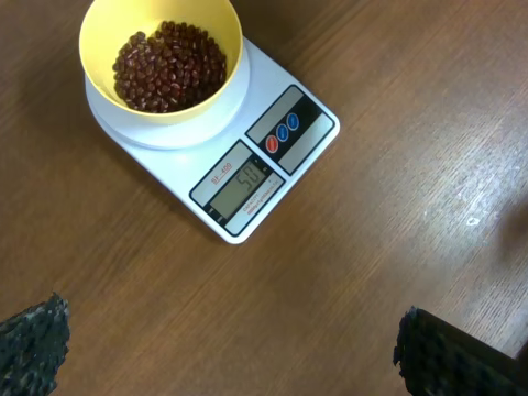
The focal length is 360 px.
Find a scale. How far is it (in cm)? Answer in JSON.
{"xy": [230, 158], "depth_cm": 31.1}
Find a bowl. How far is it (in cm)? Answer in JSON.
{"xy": [118, 18], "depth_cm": 28.5}
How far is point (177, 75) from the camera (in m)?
0.295
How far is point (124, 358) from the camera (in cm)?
29.5
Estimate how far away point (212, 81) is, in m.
0.296
